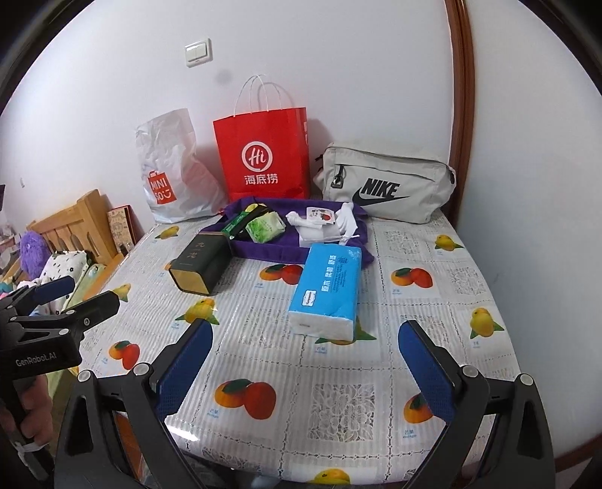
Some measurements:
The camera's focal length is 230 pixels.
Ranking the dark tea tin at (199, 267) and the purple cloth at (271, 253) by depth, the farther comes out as the purple cloth.
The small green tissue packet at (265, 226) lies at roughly 499 mm from the camera.
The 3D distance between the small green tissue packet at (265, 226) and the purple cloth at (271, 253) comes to 76 mm.
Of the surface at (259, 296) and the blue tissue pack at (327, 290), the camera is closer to the blue tissue pack at (327, 290).
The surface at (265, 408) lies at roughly 242 mm from the camera.
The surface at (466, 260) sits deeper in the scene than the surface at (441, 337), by 135 mm.
